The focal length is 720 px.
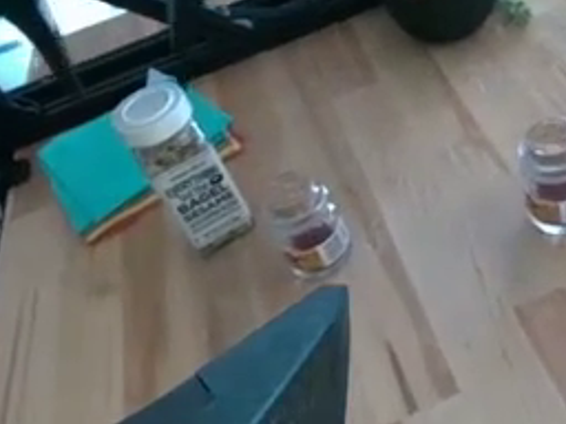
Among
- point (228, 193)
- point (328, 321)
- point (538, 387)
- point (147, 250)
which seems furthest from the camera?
point (147, 250)

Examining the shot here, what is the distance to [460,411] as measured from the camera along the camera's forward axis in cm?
34.5

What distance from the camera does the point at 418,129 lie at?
0.502 meters

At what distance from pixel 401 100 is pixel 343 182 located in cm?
8.9

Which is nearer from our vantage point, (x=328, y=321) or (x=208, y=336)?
(x=328, y=321)

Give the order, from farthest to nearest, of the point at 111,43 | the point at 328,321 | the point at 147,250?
the point at 111,43, the point at 147,250, the point at 328,321

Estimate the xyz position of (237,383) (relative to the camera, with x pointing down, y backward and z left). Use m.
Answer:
(0.017, -0.075, 0.004)

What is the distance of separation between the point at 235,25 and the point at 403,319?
346mm

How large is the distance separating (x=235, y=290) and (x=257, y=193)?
0.086 meters

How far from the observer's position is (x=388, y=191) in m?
0.471

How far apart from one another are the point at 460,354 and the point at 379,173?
159 mm

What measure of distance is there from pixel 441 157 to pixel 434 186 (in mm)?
27

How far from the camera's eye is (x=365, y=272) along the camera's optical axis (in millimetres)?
430

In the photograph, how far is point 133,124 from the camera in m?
0.391

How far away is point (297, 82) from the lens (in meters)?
0.602

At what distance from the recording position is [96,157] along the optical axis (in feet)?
1.934

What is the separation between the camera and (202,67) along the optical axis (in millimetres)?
656

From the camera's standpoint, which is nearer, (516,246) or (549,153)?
(549,153)

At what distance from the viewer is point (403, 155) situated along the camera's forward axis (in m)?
0.490

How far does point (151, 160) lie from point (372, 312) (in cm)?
14.6

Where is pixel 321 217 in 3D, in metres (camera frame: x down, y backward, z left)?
(0.003, -0.419, -0.024)

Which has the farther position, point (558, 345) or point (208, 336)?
point (208, 336)

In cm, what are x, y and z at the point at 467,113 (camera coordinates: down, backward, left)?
(-7.0, -49.4, -13.1)
